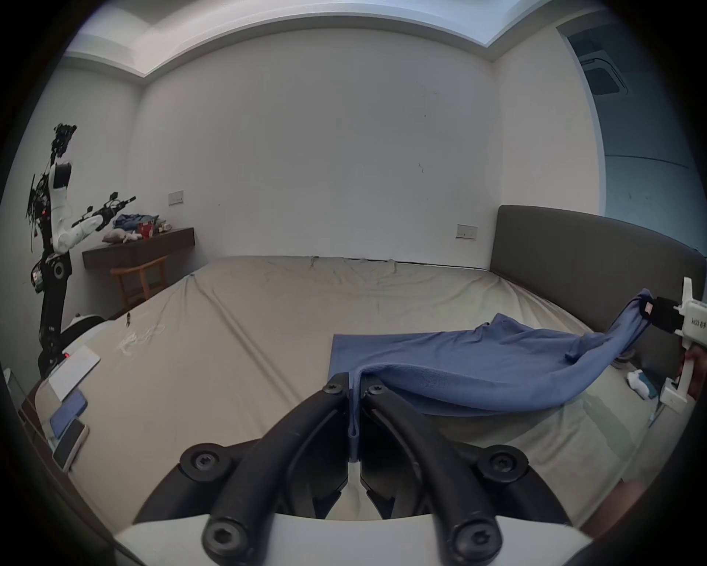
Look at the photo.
Question: nearer the camera? point (473, 311) or point (405, 268)
Answer: Point (473, 311).

Question: Which is the far one, point (220, 339) or point (241, 233)?
Answer: Point (241, 233).

Question: Need depth of point (343, 184) from the camera.
Answer: About 1.20 m.

